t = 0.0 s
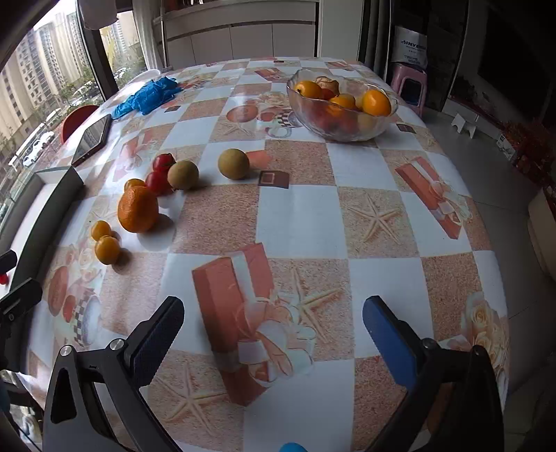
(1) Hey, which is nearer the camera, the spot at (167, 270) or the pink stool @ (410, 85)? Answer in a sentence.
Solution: It's the spot at (167, 270).
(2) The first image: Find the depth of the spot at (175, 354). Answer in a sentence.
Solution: Its depth is about 10.9 centimetres.
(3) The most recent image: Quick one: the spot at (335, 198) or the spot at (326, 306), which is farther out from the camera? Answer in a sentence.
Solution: It's the spot at (335, 198).
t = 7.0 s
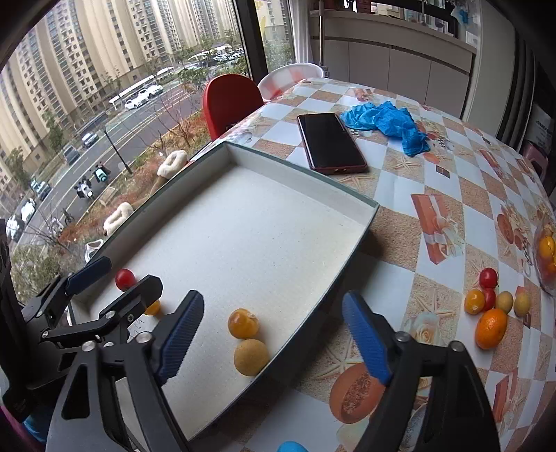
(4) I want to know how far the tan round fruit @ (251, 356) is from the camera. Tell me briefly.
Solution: Roughly 12.8 centimetres from the viewpoint.
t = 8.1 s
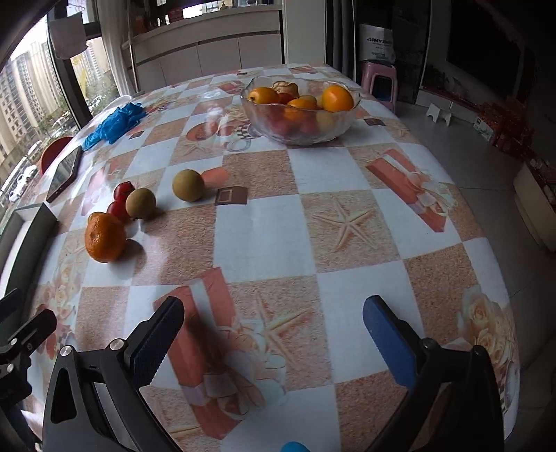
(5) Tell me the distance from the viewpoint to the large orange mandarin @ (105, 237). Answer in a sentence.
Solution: The camera is 11.9 centimetres from the large orange mandarin @ (105, 237).
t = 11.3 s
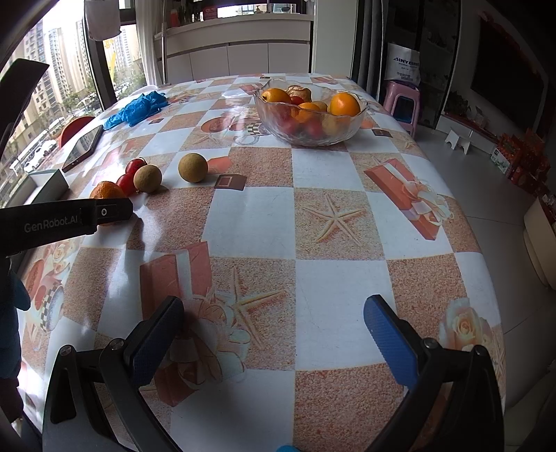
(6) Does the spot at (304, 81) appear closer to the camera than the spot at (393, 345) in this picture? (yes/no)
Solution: No
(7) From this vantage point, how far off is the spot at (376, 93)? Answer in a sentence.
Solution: That's 112.3 centimetres.
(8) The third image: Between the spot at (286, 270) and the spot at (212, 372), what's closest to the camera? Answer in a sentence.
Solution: The spot at (212, 372) is closer to the camera.
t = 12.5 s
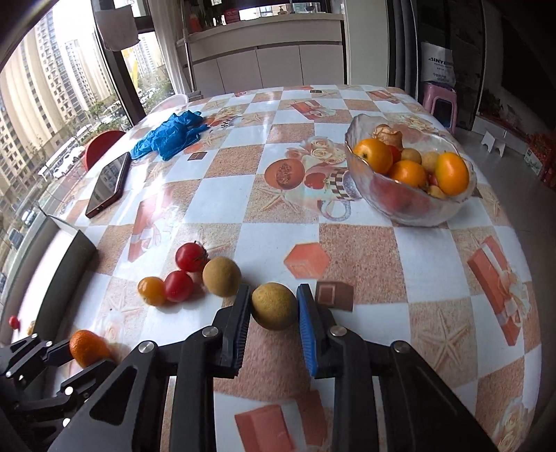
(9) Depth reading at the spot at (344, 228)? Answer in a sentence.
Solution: The spot at (344, 228) sits about 16.3 centimetres away.
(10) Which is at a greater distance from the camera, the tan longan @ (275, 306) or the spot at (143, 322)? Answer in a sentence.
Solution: The spot at (143, 322) is the farther one.
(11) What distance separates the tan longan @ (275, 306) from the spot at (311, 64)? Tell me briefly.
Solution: Approximately 154.0 centimetres.
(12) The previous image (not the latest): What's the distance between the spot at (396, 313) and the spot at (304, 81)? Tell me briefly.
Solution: About 51.4 centimetres, straight-line.
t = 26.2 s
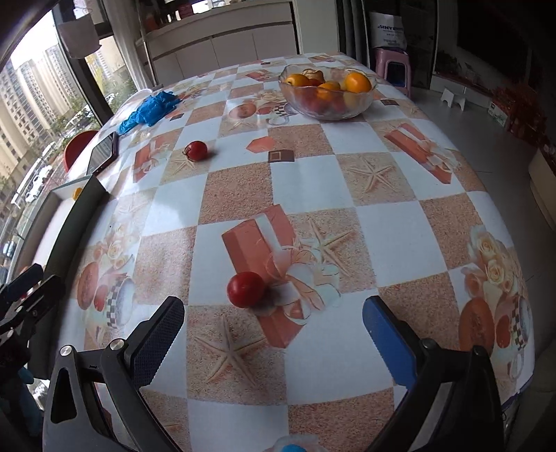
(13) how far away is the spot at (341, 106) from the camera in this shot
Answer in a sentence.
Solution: Its depth is about 19.5 centimetres.
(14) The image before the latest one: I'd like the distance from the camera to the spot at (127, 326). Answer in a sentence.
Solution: The depth is 13.5 centimetres.
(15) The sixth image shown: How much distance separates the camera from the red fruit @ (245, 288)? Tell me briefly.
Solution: Estimated at 12.0 centimetres.
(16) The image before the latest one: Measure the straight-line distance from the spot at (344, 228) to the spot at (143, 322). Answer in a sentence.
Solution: That's roughly 17.7 centimetres.
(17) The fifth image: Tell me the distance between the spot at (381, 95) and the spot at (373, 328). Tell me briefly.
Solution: Estimated: 47.6 centimetres.
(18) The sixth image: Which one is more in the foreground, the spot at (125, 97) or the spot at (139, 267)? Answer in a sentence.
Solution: The spot at (139, 267) is closer.
